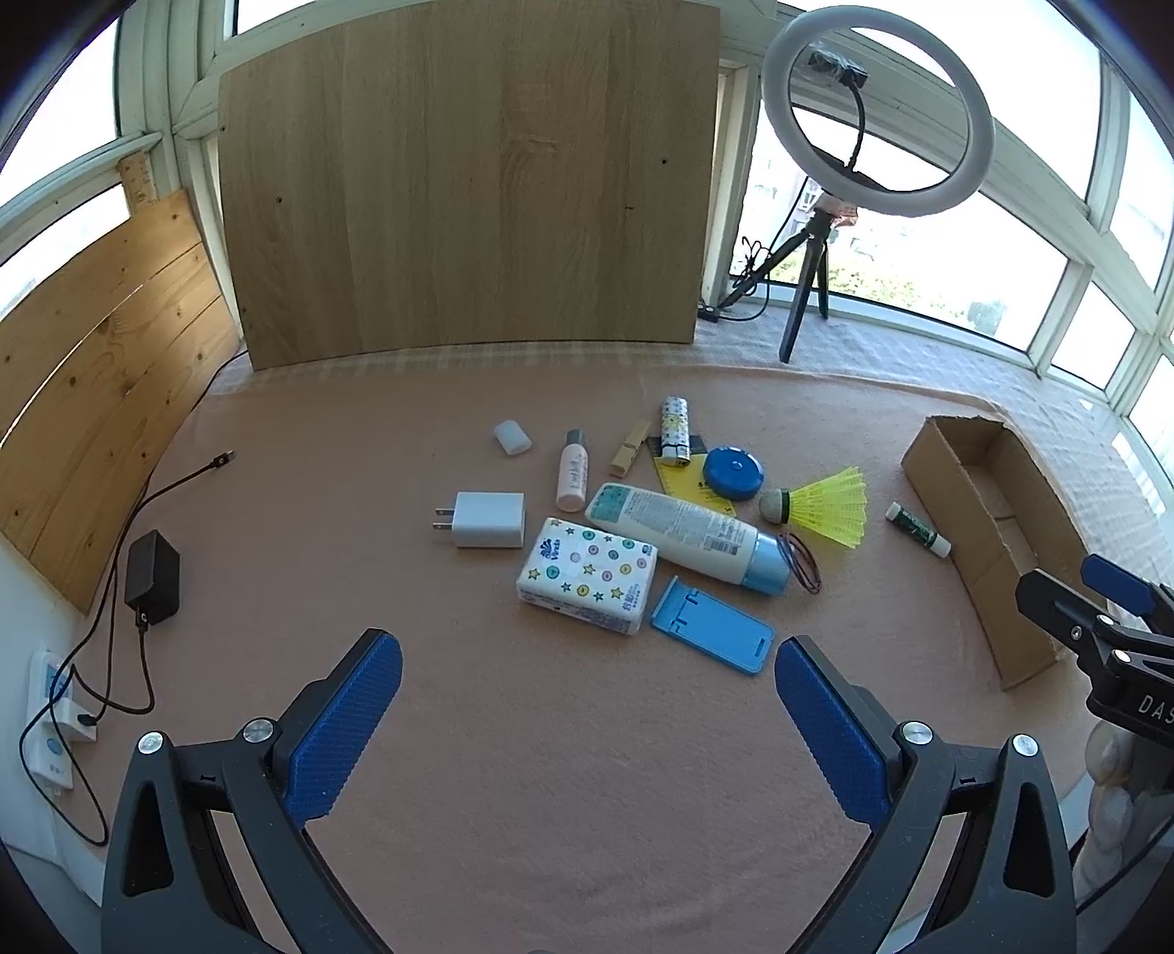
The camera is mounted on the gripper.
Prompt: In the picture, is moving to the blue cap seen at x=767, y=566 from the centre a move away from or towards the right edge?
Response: Towards

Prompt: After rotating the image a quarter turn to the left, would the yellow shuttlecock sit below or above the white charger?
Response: Above

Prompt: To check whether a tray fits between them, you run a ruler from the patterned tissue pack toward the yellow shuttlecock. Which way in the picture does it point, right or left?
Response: Right

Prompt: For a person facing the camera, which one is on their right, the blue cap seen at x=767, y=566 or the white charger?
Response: The white charger

